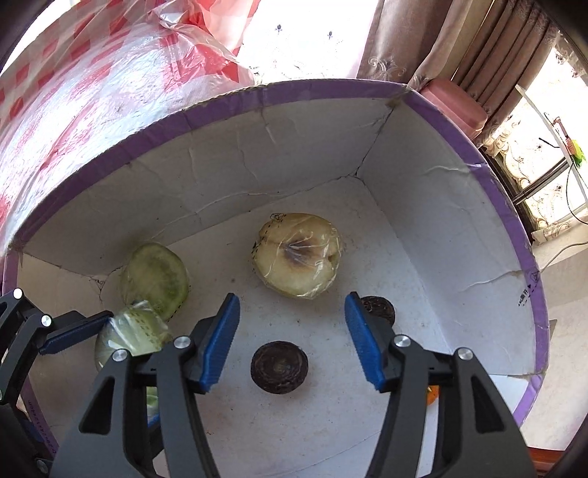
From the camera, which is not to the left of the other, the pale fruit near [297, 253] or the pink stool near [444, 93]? the pink stool
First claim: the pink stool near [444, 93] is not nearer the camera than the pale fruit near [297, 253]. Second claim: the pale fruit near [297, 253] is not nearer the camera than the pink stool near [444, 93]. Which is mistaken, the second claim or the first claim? the second claim
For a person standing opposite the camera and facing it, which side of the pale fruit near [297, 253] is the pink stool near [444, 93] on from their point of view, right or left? left
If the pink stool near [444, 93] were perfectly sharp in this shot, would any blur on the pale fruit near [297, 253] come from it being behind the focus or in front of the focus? in front of the focus
